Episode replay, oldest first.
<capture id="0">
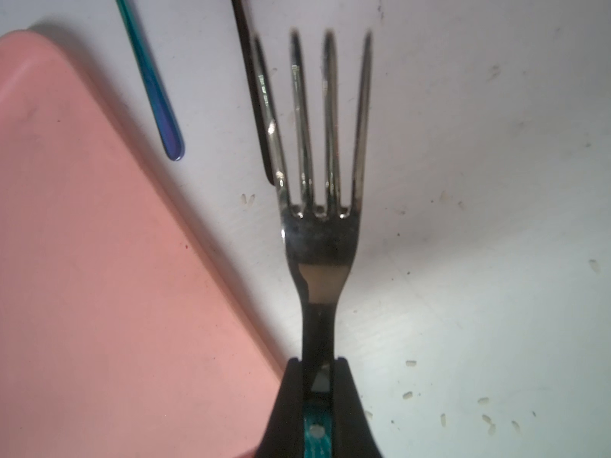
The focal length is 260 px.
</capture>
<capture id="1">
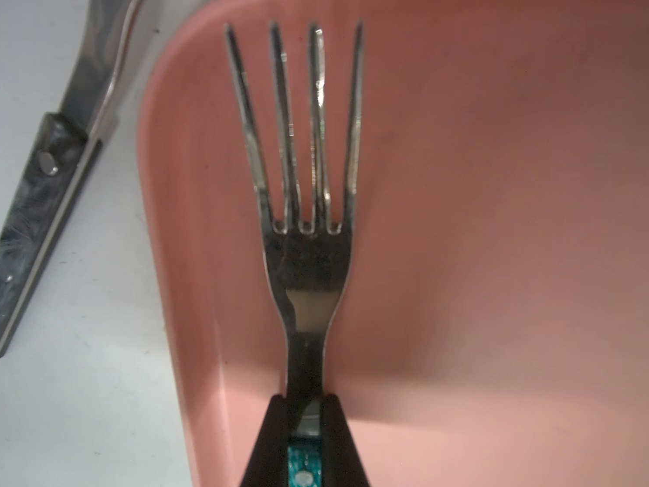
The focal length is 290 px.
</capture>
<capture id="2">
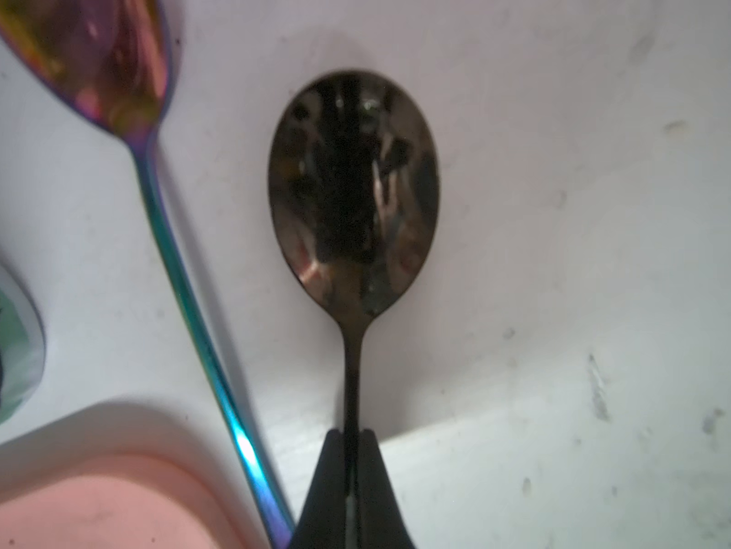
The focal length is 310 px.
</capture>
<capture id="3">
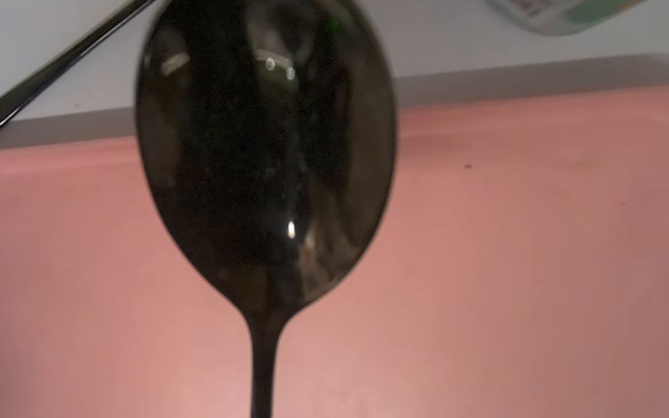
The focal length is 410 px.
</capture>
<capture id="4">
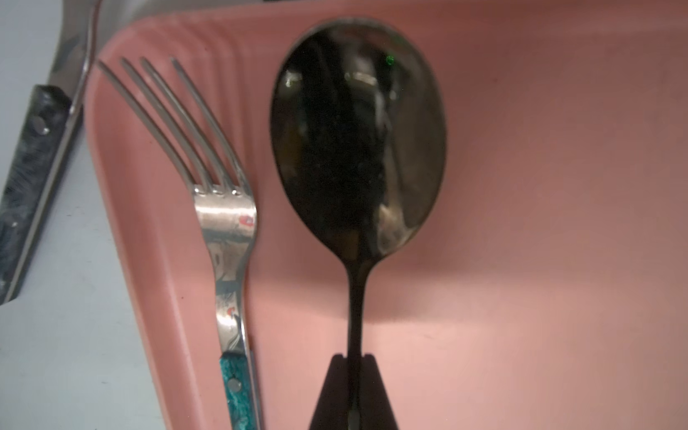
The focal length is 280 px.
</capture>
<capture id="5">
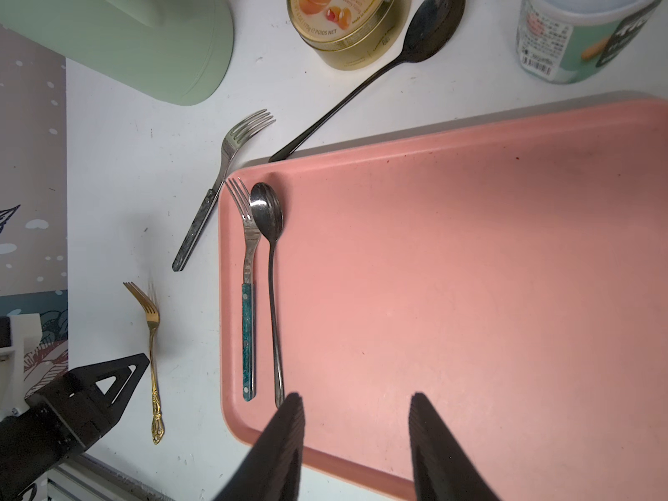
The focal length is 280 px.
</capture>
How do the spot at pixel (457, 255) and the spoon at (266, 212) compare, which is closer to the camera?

spot at pixel (457, 255)

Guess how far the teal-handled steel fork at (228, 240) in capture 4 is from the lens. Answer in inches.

4.3

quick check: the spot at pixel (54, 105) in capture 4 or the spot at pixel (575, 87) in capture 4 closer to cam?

spot at pixel (575, 87) in capture 4

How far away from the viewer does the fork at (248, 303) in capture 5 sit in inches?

11.9

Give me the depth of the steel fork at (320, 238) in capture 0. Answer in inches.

3.1

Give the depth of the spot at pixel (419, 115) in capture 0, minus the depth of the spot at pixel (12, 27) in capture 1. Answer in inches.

1.8

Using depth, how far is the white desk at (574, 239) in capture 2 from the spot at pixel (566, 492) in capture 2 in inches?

3.0

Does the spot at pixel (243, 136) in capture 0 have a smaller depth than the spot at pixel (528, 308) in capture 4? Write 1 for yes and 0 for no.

0

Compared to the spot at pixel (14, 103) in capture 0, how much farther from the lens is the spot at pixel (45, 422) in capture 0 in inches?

1.6

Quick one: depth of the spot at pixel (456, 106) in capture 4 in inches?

3.3

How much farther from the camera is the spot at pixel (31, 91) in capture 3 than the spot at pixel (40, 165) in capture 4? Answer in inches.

2.2

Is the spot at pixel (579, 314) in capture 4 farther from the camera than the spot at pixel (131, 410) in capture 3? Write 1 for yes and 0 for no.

0

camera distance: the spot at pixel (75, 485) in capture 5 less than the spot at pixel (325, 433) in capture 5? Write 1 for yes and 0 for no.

0

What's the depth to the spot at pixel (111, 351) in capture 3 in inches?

7.0

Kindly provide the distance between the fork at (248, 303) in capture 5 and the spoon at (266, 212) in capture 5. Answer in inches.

3.6

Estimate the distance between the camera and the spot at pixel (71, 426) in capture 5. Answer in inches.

10.3

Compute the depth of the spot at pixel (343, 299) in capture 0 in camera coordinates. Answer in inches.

5.6

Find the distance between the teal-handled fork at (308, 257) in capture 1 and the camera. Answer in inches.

3.1

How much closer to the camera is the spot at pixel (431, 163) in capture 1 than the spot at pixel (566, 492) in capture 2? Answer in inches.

1.3

